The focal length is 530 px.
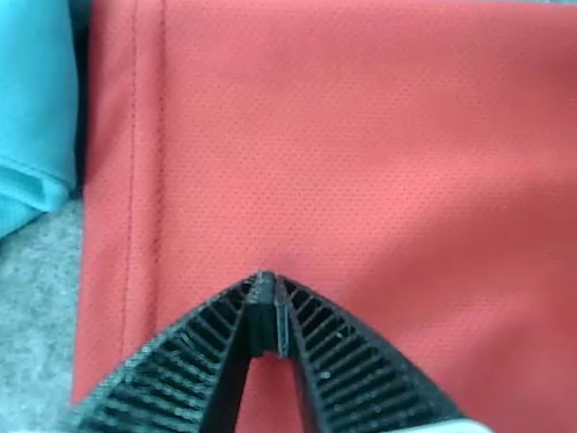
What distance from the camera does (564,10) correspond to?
0.422 feet

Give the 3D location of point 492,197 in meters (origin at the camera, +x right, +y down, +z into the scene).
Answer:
(0.048, -0.005, 0.124)

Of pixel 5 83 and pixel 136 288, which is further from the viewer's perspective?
pixel 136 288

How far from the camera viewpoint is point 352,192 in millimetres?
126

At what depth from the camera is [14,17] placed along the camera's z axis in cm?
10.4

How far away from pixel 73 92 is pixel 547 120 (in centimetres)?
11.0

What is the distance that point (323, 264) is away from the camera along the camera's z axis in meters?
0.126

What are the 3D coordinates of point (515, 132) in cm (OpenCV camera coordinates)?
(5.4, -2.0, 12.6)

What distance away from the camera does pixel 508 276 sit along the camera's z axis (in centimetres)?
12.6

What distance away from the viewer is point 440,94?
0.414 ft

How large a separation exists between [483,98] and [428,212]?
31mm

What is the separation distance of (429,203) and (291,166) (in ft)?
0.110

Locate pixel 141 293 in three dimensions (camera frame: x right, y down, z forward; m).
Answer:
(-0.035, 0.018, 0.126)

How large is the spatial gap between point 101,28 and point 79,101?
1.9 centimetres

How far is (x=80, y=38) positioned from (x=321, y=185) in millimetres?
72

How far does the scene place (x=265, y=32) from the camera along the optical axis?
0.129 m

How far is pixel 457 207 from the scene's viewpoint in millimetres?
123

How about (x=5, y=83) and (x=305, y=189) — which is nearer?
(x=5, y=83)

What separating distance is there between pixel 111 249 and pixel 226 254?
28mm

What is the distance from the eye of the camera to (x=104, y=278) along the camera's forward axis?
0.128 m

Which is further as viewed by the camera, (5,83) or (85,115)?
(85,115)
